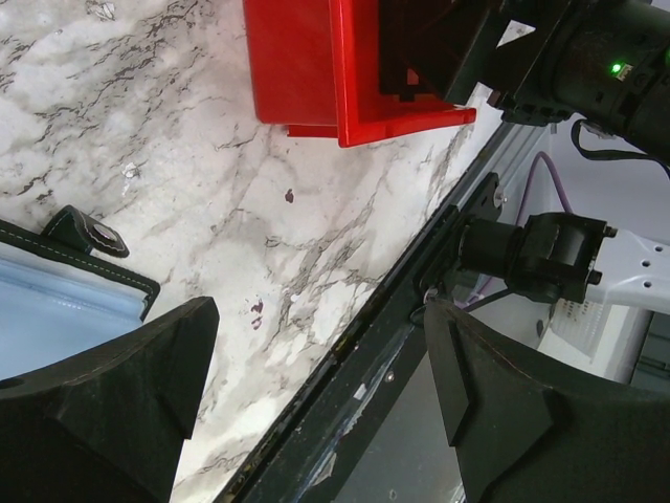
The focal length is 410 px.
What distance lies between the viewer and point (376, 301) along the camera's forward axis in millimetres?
397

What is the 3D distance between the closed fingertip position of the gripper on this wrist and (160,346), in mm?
60

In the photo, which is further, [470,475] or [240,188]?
[240,188]

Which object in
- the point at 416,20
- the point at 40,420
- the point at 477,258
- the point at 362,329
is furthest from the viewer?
the point at 477,258

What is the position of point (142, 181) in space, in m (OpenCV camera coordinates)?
(-0.098, -0.038, 0.205)

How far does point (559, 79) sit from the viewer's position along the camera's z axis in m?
0.224

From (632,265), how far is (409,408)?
11.19 inches

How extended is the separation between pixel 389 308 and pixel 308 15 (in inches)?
11.23

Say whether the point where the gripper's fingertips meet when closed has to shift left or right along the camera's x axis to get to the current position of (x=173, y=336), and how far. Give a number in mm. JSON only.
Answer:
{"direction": "left", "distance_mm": 38}

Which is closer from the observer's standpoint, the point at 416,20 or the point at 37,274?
the point at 37,274

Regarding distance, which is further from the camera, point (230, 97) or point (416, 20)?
point (416, 20)

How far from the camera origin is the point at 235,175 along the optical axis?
245 mm

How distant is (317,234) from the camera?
0.310 metres

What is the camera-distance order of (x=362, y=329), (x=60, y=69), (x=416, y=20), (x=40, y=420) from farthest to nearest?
(x=362, y=329), (x=416, y=20), (x=60, y=69), (x=40, y=420)

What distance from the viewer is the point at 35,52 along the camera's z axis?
0.163 m

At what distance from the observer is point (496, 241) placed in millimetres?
446

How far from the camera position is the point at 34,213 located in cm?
17.4

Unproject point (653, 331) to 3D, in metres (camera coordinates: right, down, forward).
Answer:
(1.779, 0.424, 2.289)

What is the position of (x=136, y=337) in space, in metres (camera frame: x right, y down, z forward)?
(-0.050, 0.020, 0.102)

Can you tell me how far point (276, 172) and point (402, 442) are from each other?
391 millimetres

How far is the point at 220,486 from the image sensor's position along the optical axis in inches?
11.62

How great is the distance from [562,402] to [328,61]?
0.573ft

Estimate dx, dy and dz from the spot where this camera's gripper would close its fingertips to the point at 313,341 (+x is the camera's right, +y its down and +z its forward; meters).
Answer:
(-0.014, 0.050, 0.187)

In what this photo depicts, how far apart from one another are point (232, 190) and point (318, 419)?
0.746 ft

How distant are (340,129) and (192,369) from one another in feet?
0.407

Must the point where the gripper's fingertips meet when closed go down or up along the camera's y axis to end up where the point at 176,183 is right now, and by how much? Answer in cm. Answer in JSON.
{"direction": "up", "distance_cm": 5.8}

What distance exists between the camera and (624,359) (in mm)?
2301
